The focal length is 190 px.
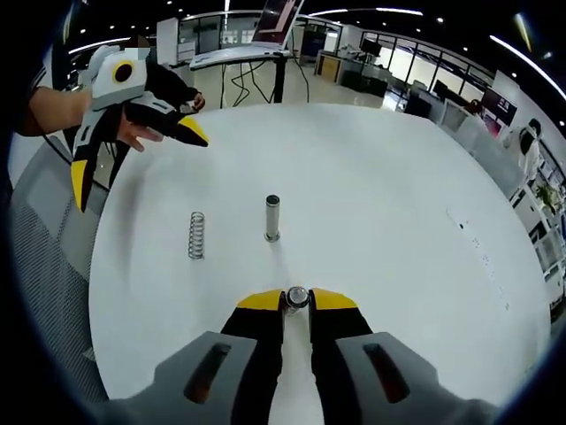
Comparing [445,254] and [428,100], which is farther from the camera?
[428,100]

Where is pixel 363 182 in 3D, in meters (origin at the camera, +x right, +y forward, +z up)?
(0.114, 0.275, 0.041)

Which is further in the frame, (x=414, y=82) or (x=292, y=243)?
(x=414, y=82)

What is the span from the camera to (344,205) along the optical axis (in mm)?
239

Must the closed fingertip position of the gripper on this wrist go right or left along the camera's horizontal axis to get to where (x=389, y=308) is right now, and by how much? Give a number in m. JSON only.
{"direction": "right", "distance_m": 0.098}

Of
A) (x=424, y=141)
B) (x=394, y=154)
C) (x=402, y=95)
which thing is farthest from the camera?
(x=402, y=95)

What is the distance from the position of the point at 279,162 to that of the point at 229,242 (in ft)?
0.497

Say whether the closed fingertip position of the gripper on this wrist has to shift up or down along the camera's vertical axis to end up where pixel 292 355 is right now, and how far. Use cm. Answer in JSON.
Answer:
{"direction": "down", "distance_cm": 6.2}

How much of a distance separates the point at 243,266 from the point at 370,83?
518.3cm

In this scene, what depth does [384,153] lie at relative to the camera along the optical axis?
35.1cm

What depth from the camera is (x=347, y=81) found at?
379.3 centimetres

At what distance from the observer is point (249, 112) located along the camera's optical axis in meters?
0.414

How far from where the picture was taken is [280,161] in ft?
0.941

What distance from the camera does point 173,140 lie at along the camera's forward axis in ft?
1.029

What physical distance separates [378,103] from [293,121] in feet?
13.756

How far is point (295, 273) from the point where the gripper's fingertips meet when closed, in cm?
4.9

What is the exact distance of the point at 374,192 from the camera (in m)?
0.264

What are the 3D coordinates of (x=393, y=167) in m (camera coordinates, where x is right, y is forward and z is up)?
(0.203, 0.320, 0.081)

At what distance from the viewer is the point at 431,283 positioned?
0.171 meters

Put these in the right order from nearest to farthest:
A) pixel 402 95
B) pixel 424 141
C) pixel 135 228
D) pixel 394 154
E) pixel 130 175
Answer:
1. pixel 135 228
2. pixel 130 175
3. pixel 394 154
4. pixel 424 141
5. pixel 402 95

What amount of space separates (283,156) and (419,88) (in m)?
4.964

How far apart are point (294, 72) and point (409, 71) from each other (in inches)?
125.04

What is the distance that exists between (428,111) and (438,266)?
4445mm

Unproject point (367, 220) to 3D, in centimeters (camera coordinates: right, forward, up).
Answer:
(9.9, 22.6, -1.5)

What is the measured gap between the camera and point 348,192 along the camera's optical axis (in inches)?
10.08

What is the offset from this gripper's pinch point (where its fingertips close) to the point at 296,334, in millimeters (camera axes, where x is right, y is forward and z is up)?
(2, 11, -46)

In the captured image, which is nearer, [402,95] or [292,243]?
[292,243]
